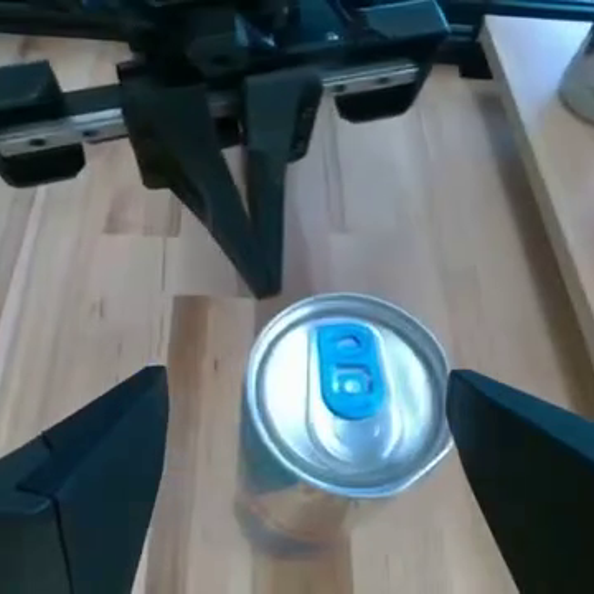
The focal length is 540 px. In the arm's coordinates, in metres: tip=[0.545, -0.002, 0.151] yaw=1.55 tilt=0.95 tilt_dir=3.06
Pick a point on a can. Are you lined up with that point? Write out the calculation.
Can: pixel (344, 428)
Where the gripper would land if lowered straight down: (300, 447)
Error right in the image ≈ 0.011 m
Error up in the image ≈ 0.004 m
Image right, in the arm's axes = (cos(yaw), sin(yaw)) = (cos(1.55), sin(1.55)) = (0.021, 1.000)
Image up, in the arm's axes = (-sin(yaw), cos(yaw)) = (-1.000, 0.021)
Move = error right * image right + error up * image up = 0.011 * (0.021, 1.000) + 0.004 * (-1.000, 0.021) = (-0.004, 0.011) m
Goal = tip + move = (0.545, -0.002) + (-0.004, 0.011) = (0.541, 0.009) m
Distance to move = sqrt((-0.004)^2 + 0.011^2) = 0.012 m
Lined up (within 0.02 m)? 0.012 < 0.02, so yes
